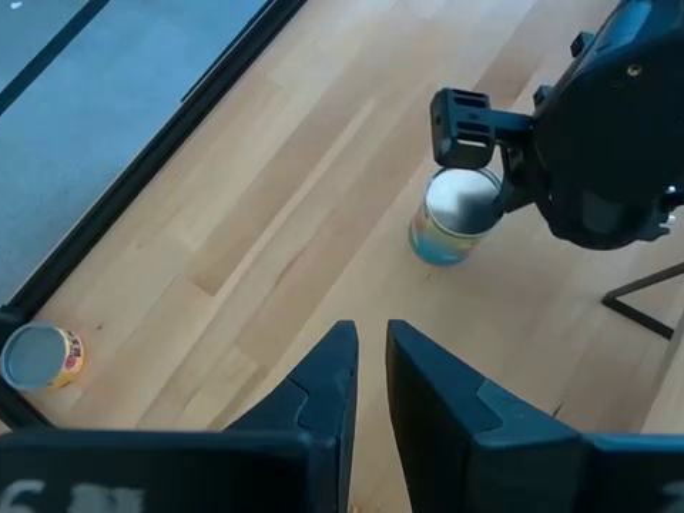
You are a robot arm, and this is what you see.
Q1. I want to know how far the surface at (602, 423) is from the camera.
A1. About 42.6 centimetres.

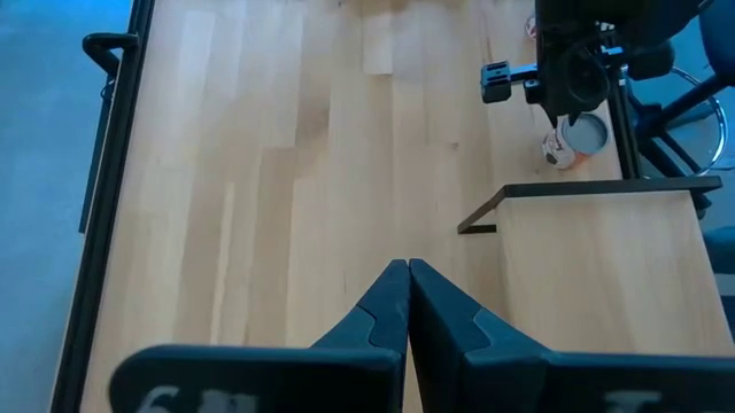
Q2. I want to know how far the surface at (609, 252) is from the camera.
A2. About 35.2 centimetres.

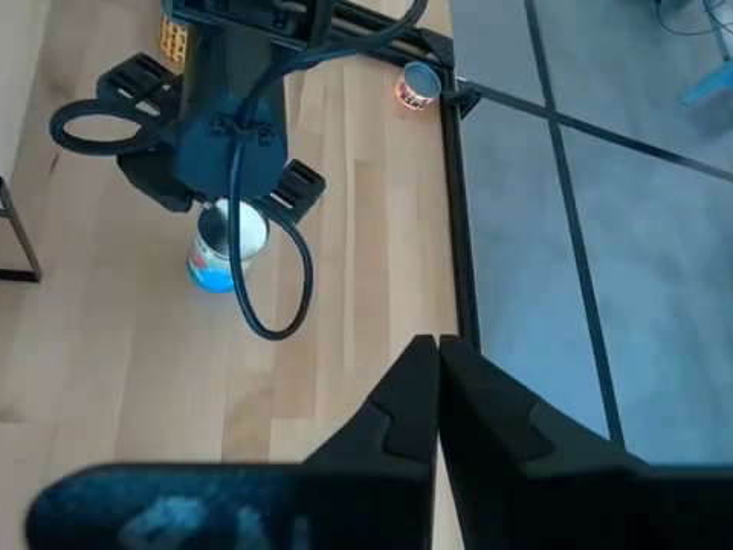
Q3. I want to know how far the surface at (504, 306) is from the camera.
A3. About 181.7 centimetres.

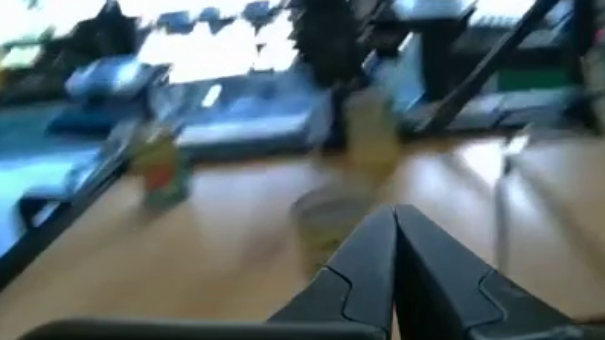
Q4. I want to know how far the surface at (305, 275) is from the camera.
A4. About 47.4 centimetres.

